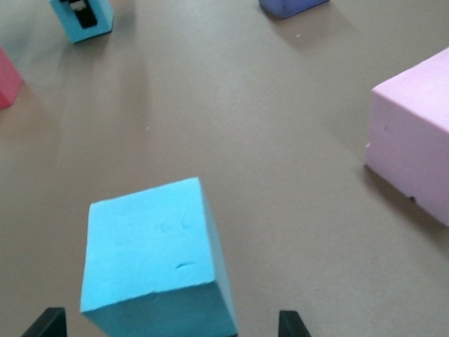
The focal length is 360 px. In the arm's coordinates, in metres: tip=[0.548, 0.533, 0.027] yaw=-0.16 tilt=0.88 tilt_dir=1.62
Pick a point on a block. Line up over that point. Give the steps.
Block: pixel (156, 289)
Where the gripper would land: (175, 317)
Gap right in the picture: about -0.002 m
Gap up in the picture: about 0.004 m
Picture right, in the arm's axes = (cos(yaw), sin(yaw)) = (cos(-0.16), sin(-0.16)) = (0.987, -0.159)
Picture up, in the arm's axes = (-sin(yaw), cos(yaw)) = (0.159, 0.987)
Move = gap right * picture right + gap up * picture up = -0.002 * (0.987, -0.159) + 0.004 * (0.159, 0.987) = (-0.001, 0.004) m
New position = tip + move = (0.548, 0.533) + (-0.001, 0.004) = (0.547, 0.537) m
Distance to move = sqrt((-0.001)^2 + 0.004^2) = 0.004 m
Lined up before moving (within 0.02 m)? 0.004 < 0.02, so yes
